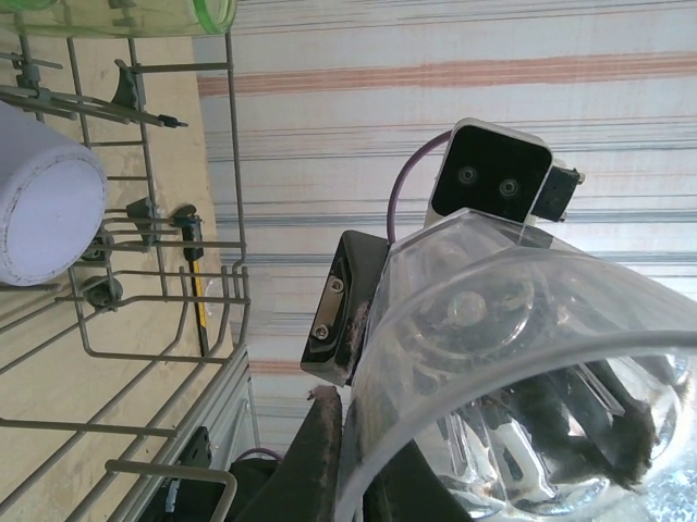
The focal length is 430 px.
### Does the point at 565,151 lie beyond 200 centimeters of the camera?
no

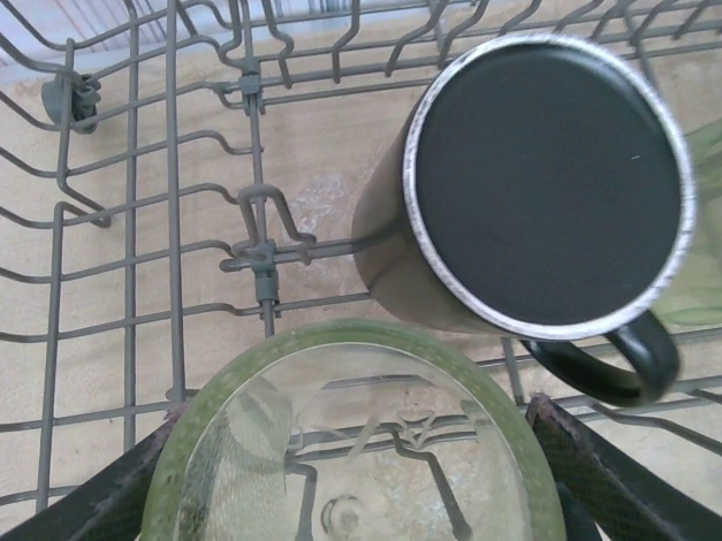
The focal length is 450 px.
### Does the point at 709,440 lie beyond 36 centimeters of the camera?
no

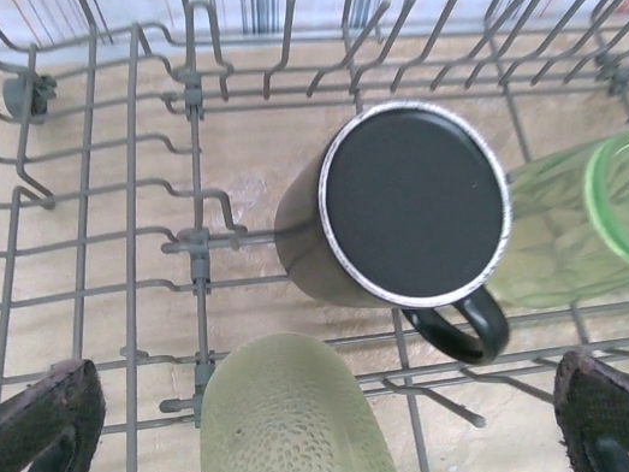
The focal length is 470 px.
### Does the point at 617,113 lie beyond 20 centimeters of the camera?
yes

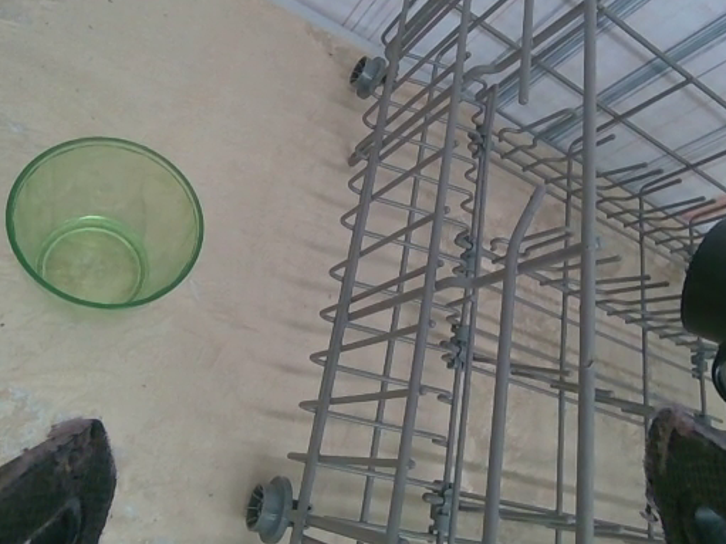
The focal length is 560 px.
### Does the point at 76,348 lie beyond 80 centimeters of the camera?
no

